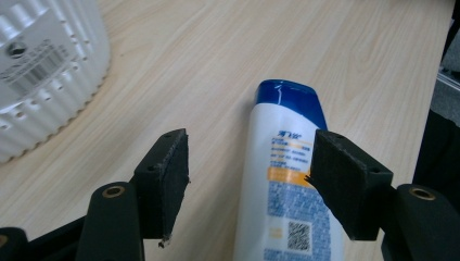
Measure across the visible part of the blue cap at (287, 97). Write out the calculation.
Physical span ≈ 4.4 cm
Edge pixels: (259, 86), (321, 110)
Span in the image = √((321 - 259)² + (110 - 86)²) = 66 px
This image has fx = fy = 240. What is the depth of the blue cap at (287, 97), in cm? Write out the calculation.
Depth = focal length × physical span / span in the image = 240 × 4.4 / 66 = 16.0 cm
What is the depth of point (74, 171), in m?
0.151
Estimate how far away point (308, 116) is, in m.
0.150
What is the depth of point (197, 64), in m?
0.200
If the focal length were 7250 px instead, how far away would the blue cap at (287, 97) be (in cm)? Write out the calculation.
Depth = focal length × physical span / span in the image = 7250 × 4.4 / 66 = 483.3 cm
